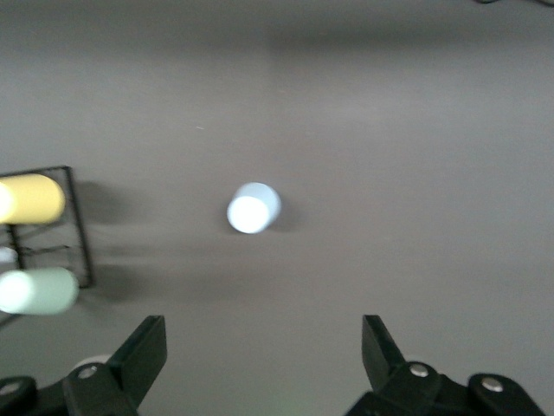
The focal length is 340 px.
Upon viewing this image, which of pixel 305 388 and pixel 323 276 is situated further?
pixel 305 388

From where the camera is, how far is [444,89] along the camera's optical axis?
1.761 feet

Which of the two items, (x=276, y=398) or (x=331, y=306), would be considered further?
(x=276, y=398)

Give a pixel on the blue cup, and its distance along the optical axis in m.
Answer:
[253, 208], 0.491 m

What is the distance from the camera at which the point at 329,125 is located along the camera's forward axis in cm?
55.4

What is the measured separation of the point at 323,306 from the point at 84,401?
21.86 inches

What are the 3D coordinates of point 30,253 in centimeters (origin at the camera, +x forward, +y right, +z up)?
(61.8, -46.4, -8.2)

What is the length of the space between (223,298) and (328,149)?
0.327 m

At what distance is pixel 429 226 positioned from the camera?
0.577 m

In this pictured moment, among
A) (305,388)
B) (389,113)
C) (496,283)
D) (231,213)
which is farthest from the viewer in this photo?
(305,388)

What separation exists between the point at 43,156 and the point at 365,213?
57.2 centimetres

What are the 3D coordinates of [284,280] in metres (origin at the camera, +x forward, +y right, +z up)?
(0.606, 0.009, -0.128)

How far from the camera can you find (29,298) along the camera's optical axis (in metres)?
0.471

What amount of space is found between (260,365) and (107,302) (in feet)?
1.026

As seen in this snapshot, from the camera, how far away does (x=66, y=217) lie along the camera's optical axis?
0.602 m

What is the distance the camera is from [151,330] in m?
0.135

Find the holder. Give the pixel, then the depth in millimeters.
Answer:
(79, 225), 604 millimeters

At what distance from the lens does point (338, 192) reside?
0.573 metres

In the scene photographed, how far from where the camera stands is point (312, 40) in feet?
1.745
